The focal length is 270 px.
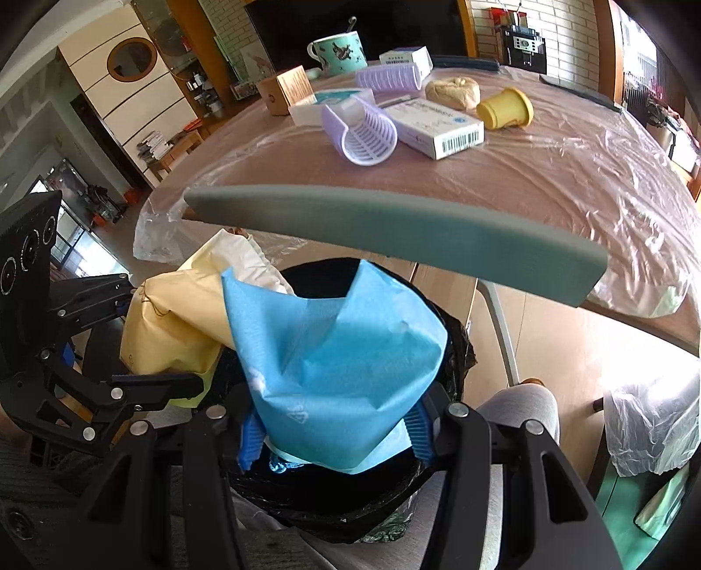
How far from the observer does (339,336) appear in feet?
0.242

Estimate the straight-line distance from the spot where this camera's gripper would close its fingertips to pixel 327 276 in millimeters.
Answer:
140

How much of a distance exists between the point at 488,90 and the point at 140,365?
1.325 feet

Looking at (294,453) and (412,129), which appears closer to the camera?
(294,453)

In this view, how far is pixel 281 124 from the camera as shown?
0.275 meters

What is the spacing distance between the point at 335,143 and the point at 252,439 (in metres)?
0.173

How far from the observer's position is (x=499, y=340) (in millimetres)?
693

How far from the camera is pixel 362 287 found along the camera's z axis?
0.248 ft

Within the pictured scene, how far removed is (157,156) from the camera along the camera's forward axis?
177.2 cm

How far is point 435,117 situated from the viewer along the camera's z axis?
0.156 metres

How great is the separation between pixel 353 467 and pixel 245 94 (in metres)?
2.454

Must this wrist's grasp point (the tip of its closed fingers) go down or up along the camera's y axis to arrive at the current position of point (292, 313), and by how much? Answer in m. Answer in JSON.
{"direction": "up", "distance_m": 0.031}

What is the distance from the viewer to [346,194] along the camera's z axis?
12.7cm

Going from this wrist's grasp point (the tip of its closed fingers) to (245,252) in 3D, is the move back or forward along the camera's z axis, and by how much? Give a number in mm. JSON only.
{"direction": "forward", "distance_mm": 35}

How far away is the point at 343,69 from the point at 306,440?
525mm

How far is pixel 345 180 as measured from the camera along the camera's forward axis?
0.169 m

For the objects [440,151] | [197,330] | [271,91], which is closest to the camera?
[197,330]

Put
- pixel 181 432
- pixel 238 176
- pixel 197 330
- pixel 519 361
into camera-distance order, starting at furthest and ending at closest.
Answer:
pixel 519 361, pixel 238 176, pixel 197 330, pixel 181 432

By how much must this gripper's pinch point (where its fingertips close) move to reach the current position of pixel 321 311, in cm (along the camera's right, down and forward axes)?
(-0.6, -3.1, -4.5)

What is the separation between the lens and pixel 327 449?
79 millimetres

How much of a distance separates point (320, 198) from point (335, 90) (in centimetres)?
19.2

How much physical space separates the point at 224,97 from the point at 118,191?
229.8 centimetres

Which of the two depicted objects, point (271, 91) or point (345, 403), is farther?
point (271, 91)

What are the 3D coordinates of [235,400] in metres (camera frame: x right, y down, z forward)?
(-0.034, 0.035, 0.081)

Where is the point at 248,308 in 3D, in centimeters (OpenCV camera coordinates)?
(-2.8, 0.4, 8.0)

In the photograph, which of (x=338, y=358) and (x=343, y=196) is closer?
(x=338, y=358)

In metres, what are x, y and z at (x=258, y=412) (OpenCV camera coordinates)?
(-0.025, 0.038, 0.078)
